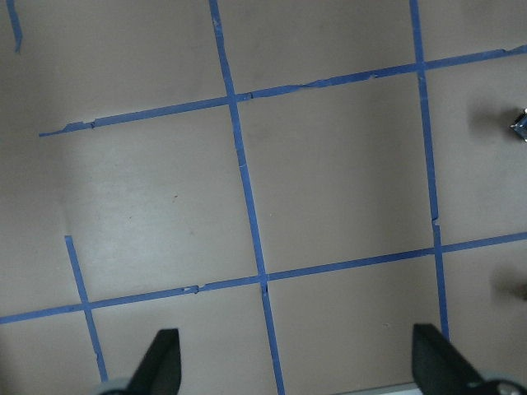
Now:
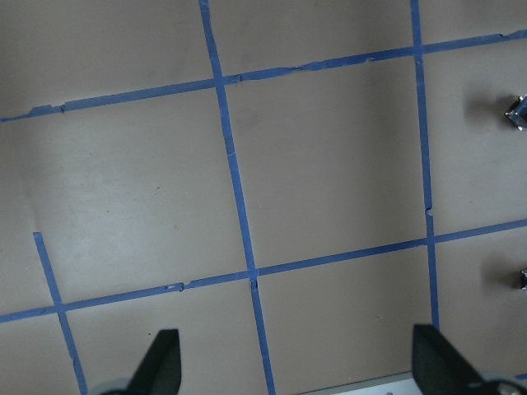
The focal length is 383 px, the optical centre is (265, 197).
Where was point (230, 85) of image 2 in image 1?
[242, 103]
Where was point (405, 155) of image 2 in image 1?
[410, 166]
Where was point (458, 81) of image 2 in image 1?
[461, 95]
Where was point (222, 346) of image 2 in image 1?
[234, 347]
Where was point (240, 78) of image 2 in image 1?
[251, 96]
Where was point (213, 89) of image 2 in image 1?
[226, 106]
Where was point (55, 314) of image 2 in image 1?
[82, 312]
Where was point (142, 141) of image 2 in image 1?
[162, 154]
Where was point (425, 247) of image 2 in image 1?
[432, 256]
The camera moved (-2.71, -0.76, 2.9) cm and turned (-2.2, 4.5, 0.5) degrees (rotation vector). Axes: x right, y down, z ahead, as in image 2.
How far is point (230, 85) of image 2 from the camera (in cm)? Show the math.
Same point in image 1: (242, 103)
Lens distortion: small
With the camera's turn undone = (242, 103) rotated by (2.2, -4.5, -0.5) degrees = (210, 87)
Parallax in x = 210 − 230 = -20 px
Pixels from centre = 210 − 265 = -55 px
Depth = (focal length × move right − pixels from centre × move ahead) / parallax = (383 × (-2.71) − (-55) × 2.9) / (-20) = (-1037.93 − (-159.5)) / (-20) = -878.43 / (-20) = 43.9 cm
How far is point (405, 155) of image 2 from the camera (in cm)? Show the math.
Same point in image 1: (410, 166)
Lens distortion: small
With the camera's turn undone = (410, 166) rotated by (2.2, -4.5, -0.5) degrees = (377, 151)
Parallax in x = 377 − 405 = -28 px
Pixels from centre = 377 − 265 = 112 px
Depth = (focal length × move right − pixels from centre × move ahead) / parallax = (383 × (-2.71) − 112 × 2.9) / (-28) = (-1037.93 − 324.8) / (-28) = -1362.73 / (-28) = 48.7 cm
